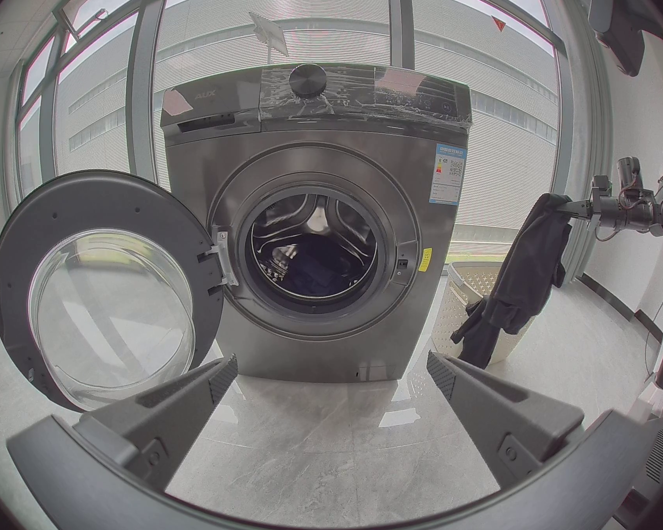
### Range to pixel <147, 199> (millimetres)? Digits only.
229

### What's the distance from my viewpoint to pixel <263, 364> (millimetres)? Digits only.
578

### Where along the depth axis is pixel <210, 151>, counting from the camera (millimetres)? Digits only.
298

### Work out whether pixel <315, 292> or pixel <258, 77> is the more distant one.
pixel <315, 292>

